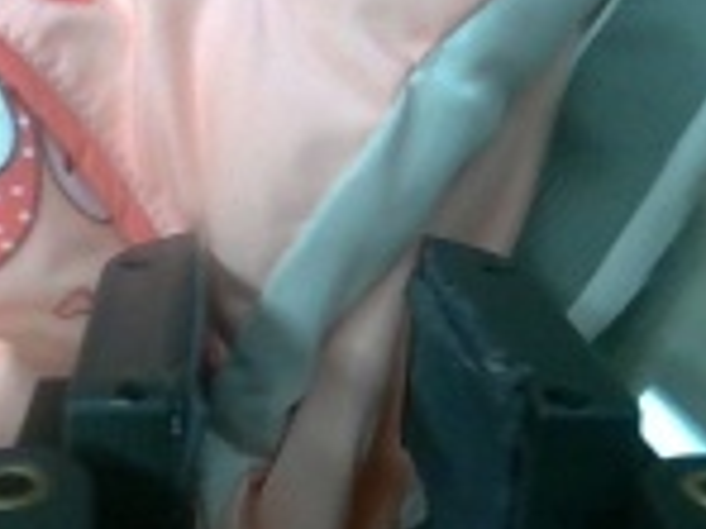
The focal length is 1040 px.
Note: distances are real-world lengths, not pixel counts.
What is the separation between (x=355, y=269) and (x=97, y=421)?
3.2 cm

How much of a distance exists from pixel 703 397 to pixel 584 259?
1.21 inches

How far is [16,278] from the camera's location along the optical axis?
95mm

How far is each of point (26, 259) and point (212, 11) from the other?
0.030 m

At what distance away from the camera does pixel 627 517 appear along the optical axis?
0.233 feet

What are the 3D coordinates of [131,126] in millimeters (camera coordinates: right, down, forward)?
(-21, -13, 98)

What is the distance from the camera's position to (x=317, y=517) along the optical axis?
96mm

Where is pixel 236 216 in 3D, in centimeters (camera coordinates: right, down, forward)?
(-1.1, -0.4, 9.4)

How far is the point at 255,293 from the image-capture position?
9.4cm

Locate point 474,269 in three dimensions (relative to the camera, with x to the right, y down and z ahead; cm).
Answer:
(1.0, 0.0, 9.3)

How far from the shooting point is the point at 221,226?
9.5 cm

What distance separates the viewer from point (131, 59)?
0.098 meters

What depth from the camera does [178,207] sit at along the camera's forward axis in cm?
9.7

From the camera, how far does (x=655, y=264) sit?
19.5 cm

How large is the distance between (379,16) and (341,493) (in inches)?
1.71

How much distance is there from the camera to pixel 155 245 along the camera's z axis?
93 millimetres
